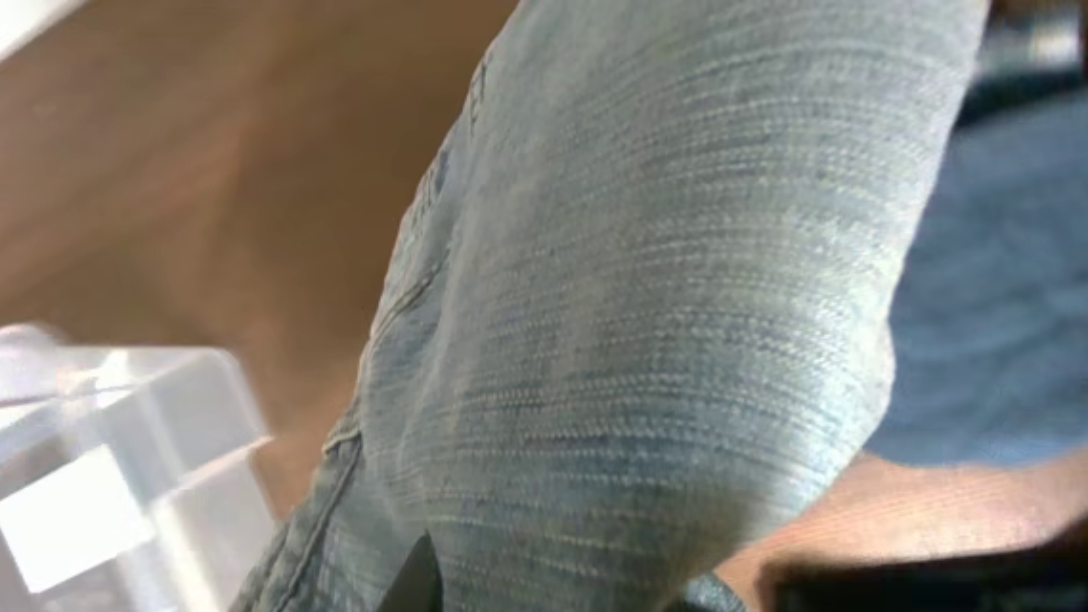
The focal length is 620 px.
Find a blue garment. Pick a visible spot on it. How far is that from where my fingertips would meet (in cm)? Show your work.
Where the fingertips would meet: pixel (476, 570), depth ~ 9.5 cm
Blue garment: pixel (995, 293), depth ~ 24.0 cm
Ahead = object depth - fingertip depth = 24.0 - 9.5 = 14.5 cm
Right of the fingertips ~ 20.2 cm
Down from the fingertips ~ -5.4 cm
Total distance = sqrt(ahead**2 + right**2 + down**2) = sqrt(14.5**2 + 20.2**2 + (-5.4)**2) = 25.4 cm
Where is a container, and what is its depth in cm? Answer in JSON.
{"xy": [73, 524], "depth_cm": 42.9}
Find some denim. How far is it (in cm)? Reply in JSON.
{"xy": [626, 381], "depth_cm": 7.1}
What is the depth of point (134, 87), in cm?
39.4
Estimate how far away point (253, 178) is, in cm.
37.6
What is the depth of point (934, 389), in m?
0.244
